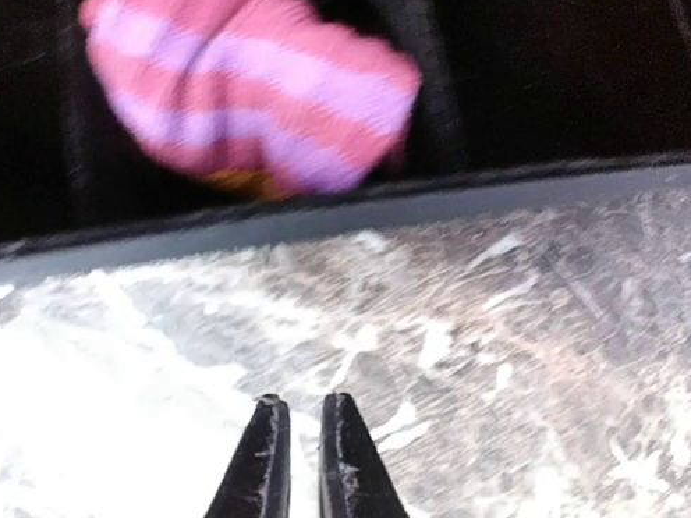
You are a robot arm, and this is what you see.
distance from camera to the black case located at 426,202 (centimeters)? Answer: roughly 8.6 centimeters
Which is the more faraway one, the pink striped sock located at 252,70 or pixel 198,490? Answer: pixel 198,490
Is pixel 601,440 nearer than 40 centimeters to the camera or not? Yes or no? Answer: yes
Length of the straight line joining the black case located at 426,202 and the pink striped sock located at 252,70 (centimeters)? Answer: roughly 5.3 centimeters
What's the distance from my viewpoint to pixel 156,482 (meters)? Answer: roughly 0.161 meters
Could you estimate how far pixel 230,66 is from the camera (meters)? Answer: roughly 0.104 meters
